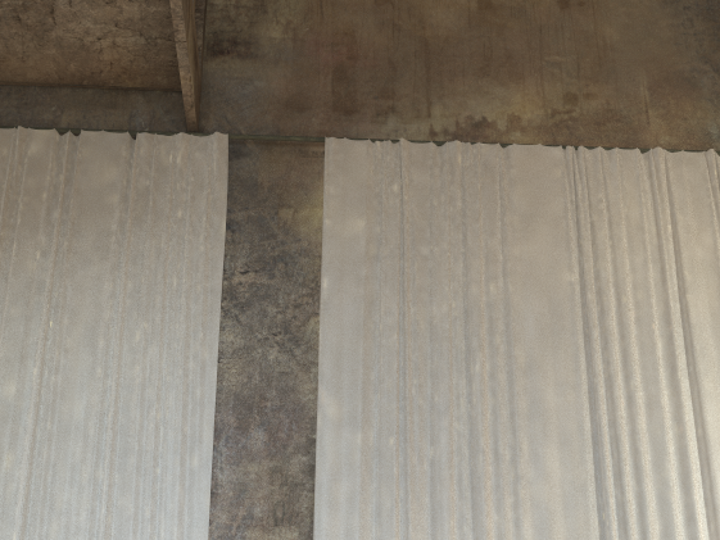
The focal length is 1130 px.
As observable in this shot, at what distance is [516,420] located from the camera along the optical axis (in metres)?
10.3

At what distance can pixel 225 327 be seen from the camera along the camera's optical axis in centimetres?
1086

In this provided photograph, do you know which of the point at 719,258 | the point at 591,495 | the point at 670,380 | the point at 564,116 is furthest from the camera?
the point at 564,116

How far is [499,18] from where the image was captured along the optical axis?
13.2m

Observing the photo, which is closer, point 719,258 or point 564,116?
point 719,258

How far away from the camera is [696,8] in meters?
13.4

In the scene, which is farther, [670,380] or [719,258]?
[719,258]

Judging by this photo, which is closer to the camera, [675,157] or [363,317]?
[363,317]

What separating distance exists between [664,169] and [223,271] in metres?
4.65

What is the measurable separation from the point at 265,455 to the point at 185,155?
10.9 feet

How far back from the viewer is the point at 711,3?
13.5m

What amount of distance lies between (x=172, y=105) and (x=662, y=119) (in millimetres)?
5228

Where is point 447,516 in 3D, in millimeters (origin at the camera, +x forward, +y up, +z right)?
(9712, -2152, 767)

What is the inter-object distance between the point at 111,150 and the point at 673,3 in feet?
21.5

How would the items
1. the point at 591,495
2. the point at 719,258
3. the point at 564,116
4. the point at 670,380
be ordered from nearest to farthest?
1. the point at 591,495
2. the point at 670,380
3. the point at 719,258
4. the point at 564,116

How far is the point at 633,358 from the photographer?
10696 millimetres

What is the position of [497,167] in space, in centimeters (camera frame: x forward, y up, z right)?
(1184, 103, 141)

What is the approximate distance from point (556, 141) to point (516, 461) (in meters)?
3.83

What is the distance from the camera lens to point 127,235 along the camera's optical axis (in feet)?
36.5

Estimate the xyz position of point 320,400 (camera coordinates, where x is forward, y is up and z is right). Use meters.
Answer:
(10.32, -1.20, -0.37)

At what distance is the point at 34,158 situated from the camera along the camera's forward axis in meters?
11.6

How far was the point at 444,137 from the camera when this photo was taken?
40.1 ft

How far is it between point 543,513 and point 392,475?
139 centimetres
